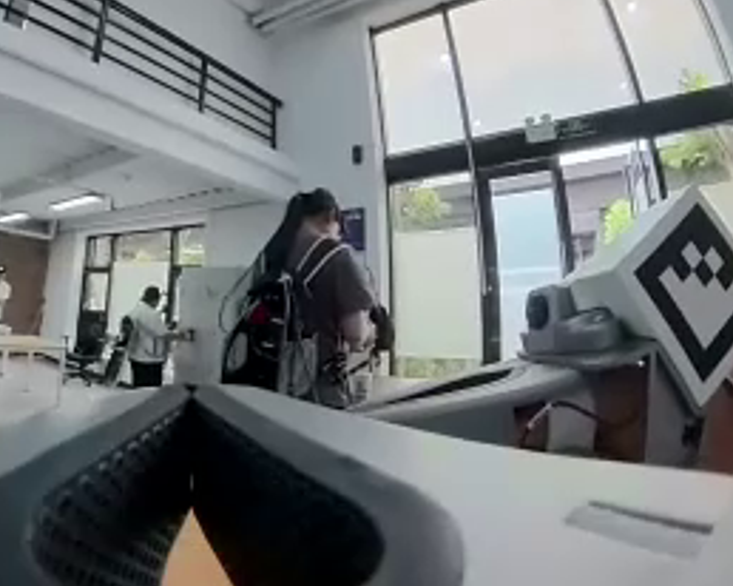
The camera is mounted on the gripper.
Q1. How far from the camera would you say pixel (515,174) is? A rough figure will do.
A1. 429 cm

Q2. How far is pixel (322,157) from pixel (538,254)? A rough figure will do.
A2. 243 cm

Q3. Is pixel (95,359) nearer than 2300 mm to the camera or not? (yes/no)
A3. no

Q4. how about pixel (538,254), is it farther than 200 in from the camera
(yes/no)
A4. no

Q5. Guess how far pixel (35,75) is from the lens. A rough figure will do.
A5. 193 cm

